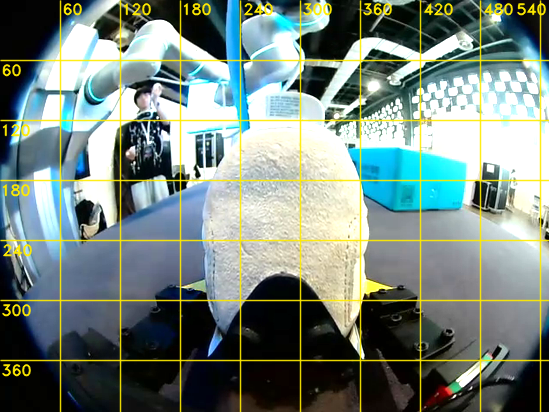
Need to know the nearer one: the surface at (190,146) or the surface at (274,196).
The surface at (274,196)
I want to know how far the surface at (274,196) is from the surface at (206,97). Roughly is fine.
82 in
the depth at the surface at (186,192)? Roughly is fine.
24 in
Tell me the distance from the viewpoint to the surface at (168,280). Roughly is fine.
6 in
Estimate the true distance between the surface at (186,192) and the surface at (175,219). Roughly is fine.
12 in
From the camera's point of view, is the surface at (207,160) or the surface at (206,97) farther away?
The surface at (207,160)
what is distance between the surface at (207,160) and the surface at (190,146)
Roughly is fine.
25 in
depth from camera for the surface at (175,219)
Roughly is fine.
13 in
